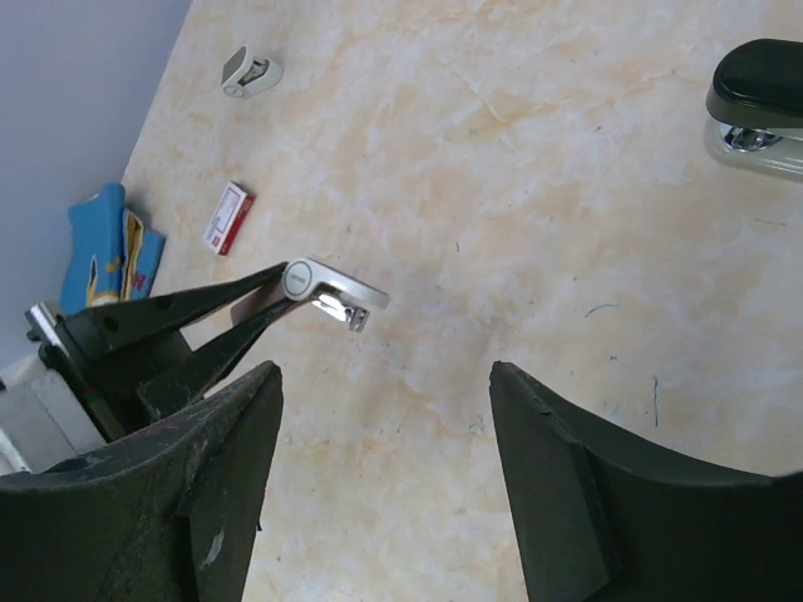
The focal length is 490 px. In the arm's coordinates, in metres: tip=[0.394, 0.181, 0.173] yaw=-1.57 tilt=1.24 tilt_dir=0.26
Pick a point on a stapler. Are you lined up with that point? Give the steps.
Stapler: at (757, 108)
Where the gripper would land if lowered vertically: (558, 406)
Offset right in the image ≈ 0.110 m
Offset up in the image ≈ 0.108 m
Image right, in the arm's axes = (cos(yaw), sin(yaw)) = (cos(-1.57), sin(-1.57)) = (0.001, -1.000)
Image up, in the arm's axes = (-sin(yaw), cos(yaw)) = (1.000, 0.001)
Move = offset right · image right + offset up · image up = 0.110 · (0.001, -1.000) + 0.108 · (1.000, 0.001) = (0.108, -0.110) m
New position = tip + move = (0.394, 0.181) + (0.108, -0.110) = (0.502, 0.071) m
Distance to move = √(0.108² + (-0.110)²) = 0.154 m
Lined up (within 0.02 m)? 0.154 ≥ 0.02, so no
